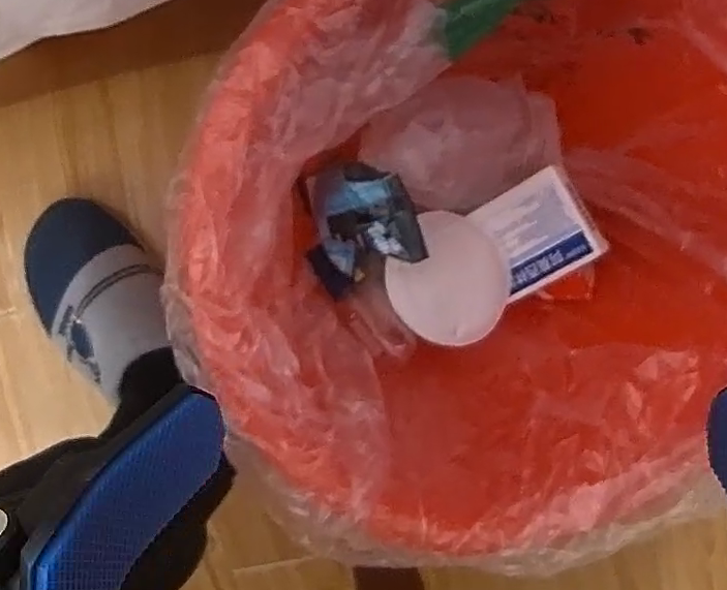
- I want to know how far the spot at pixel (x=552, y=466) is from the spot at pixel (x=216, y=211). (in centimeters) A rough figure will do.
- They're about 20 centimeters apart.
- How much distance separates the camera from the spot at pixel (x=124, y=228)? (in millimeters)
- The depth is 504 millimeters.
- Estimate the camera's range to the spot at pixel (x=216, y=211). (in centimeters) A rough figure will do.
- 24 centimeters from the camera.
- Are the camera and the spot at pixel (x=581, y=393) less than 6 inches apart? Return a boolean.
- False
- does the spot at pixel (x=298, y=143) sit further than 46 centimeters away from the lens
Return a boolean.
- False
